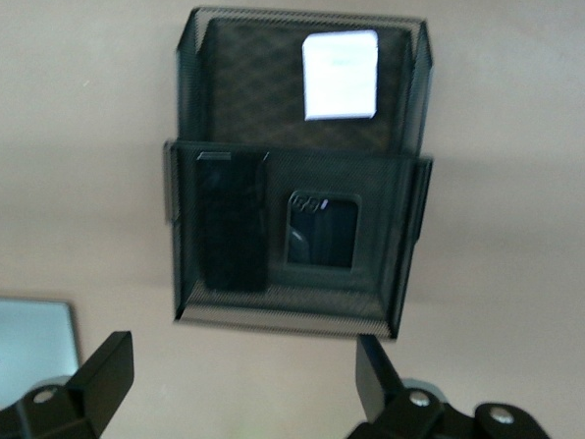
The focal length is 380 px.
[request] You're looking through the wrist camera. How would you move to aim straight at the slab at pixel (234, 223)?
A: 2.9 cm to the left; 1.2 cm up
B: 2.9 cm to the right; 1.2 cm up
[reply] A
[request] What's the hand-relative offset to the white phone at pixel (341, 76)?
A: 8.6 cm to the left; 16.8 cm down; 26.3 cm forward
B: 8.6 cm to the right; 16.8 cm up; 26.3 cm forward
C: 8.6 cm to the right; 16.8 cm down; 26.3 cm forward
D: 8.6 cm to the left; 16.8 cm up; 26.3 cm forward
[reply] B
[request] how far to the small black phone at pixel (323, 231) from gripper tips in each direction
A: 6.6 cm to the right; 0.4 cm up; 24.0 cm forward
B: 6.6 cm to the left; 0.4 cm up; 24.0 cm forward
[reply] A
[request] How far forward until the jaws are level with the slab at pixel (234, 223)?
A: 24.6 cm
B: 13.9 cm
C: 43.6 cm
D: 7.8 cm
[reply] A
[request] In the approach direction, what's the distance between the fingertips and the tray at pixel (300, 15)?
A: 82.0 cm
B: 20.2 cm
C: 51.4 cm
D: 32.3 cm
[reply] D
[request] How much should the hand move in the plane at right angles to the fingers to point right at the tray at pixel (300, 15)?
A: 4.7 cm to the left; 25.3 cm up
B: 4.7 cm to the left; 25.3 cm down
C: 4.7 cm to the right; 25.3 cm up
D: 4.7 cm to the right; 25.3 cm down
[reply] C
